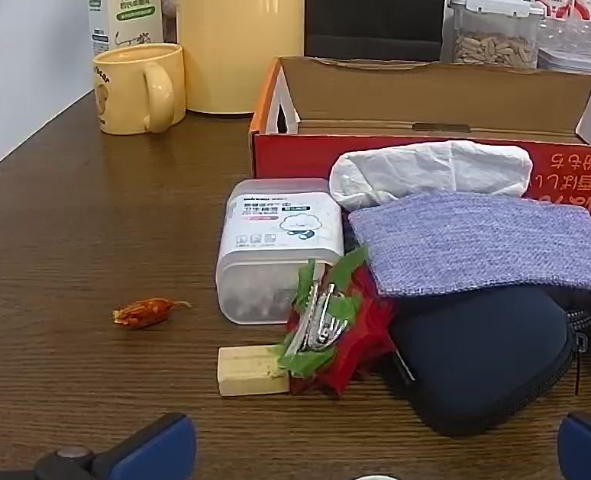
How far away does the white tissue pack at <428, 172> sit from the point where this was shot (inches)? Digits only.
12.0
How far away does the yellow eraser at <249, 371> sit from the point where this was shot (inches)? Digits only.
9.5
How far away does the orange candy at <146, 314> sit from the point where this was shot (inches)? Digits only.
11.1
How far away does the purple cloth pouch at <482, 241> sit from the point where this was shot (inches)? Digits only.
10.0
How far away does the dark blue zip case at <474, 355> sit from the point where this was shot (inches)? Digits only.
8.4
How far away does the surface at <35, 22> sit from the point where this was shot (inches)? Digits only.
31.5
